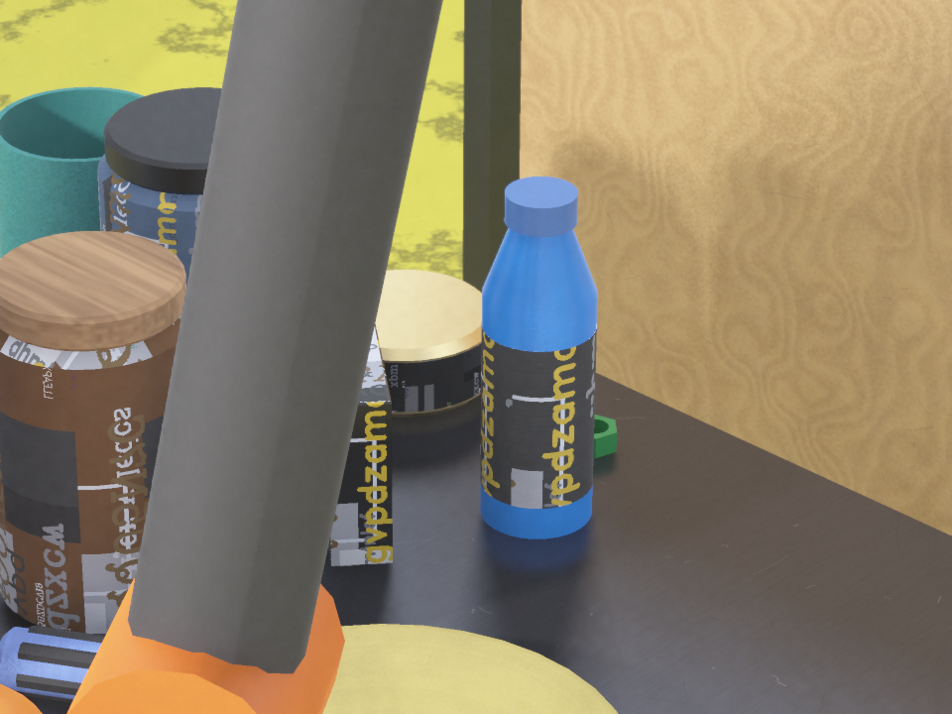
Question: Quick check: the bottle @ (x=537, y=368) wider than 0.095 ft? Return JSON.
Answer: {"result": true}

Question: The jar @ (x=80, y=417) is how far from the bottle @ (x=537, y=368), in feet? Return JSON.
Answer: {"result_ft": 0.7}

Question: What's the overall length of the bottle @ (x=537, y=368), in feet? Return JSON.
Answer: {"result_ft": 0.5}

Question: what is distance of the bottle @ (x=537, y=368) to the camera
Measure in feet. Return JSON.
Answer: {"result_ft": 4.7}

